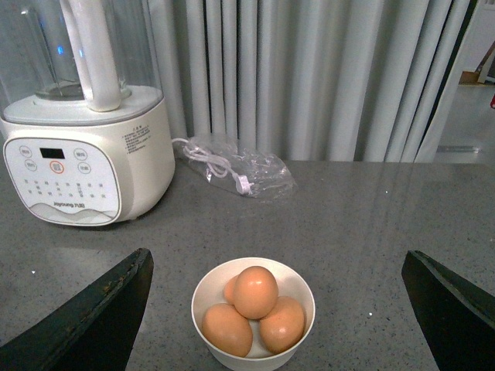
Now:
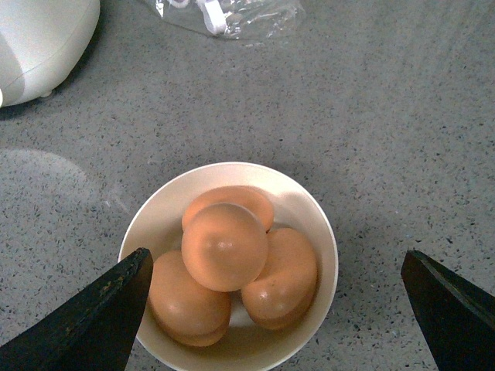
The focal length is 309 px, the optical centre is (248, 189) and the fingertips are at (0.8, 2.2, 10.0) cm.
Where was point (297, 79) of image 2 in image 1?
[293, 223]
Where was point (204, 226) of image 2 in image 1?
[246, 277]
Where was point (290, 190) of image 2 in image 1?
[288, 275]
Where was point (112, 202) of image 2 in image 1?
[174, 283]
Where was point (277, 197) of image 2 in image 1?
[280, 281]
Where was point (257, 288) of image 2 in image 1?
[269, 321]
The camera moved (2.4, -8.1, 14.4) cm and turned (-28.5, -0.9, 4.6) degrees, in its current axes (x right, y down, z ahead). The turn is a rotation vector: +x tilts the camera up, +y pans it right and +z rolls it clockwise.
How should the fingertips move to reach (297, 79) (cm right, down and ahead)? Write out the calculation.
Same point in image 1: (293, 223)
Lens distortion: small
With the camera's turn undone = (293, 223) rotated by (28.5, 0.9, -4.6) degrees = (298, 58)
Parallax in y = 58 - 79 = -21 px
Pixels from centre = 58 - 189 = -131 px
Depth = (focal length × move down - pixels from centre × move ahead) / parallax = (309 × (-8.1) - (-131) × 14.4) / (-21) = (-2502.9 - (-1886.4)) / (-21) = -616.5 / (-21) = 29.4 cm
Right of the camera = (x - centre x) × depth / focal length = (297 - 248) × 29.4 / 309 = 4.7 cm
Down from the camera = (y - centre y) × depth / focal length = (79 - 189) × 29.4 / 309 = -10.5 cm
Offset = (right, down, depth) - fingertips = (4.7, -10.5, 29.4) - (0.8, 2.2, 10.0) = (3.9, -12.7, 19.4) cm
If I closed now, would that point be between the fingertips? no
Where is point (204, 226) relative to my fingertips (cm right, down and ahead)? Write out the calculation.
Same point in image 1: (246, 277)
Lens distortion: small
With the camera's turn undone = (246, 277) rotated by (28.5, 0.9, -4.6) degrees = (252, 120)
Parallax in y = 120 - 226 = -106 px
Pixels from centre = 120 - 189 = -69 px
Depth = (focal length × move down - pixels from centre × move ahead) / parallax = (309 × (-8.1) - (-69) × 14.4) / (-106) = (-2502.9 - (-993.6)) / (-106) = -1509.3 / (-106) = 14.2 cm
Right of the camera = (x - centre x) × depth / focal length = (204 - 248) × 14.2 / 309 = -2.0 cm
Down from the camera = (y - centre y) × depth / focal length = (226 - 189) × 14.2 / 309 = 1.7 cm
Offset = (right, down, depth) - fingertips = (-2.0, 1.7, 14.2) - (0.8, 2.2, 10.0) = (-2.8, -0.5, 4.2) cm
If I closed now, would that point be between the fingertips? no
